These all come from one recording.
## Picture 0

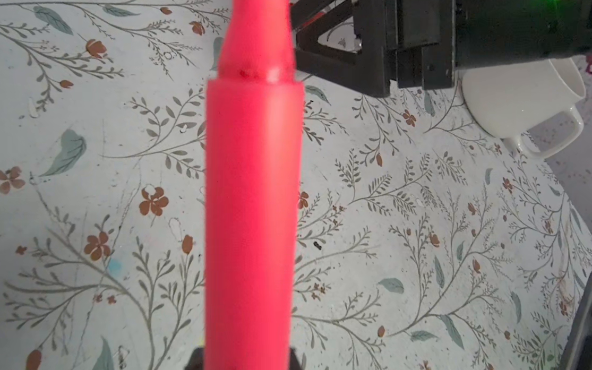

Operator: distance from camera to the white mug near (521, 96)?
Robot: 42.5 cm
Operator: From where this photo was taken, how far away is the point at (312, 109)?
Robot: 29.5 cm
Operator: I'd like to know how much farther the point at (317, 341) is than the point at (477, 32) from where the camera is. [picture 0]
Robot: 5.0 cm
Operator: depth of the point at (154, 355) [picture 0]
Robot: 16.8 cm
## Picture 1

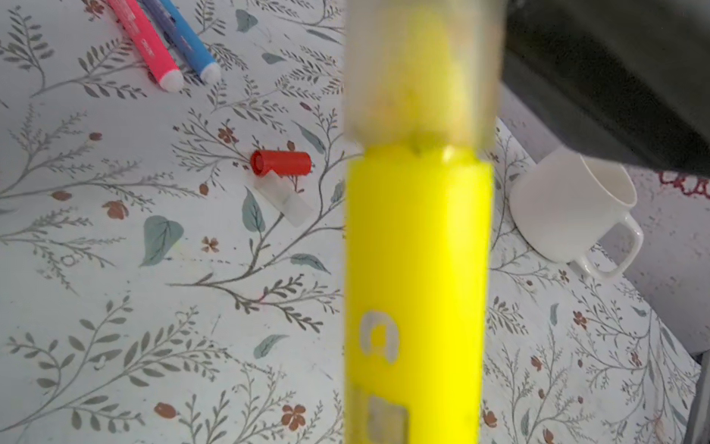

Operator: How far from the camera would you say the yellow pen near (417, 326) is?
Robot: 4.9 cm
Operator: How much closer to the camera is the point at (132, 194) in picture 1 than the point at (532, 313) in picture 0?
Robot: 9.7 cm
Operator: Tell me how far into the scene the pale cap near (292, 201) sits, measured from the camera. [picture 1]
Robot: 34.1 cm
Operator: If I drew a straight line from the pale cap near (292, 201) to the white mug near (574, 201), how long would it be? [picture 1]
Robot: 25.9 cm
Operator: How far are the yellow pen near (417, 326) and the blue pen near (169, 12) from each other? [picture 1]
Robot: 37.9 cm
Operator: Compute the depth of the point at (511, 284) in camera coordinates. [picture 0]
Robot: 38.7 cm
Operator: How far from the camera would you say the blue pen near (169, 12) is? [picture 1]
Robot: 37.6 cm
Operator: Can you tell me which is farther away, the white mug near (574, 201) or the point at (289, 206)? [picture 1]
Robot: the white mug near (574, 201)
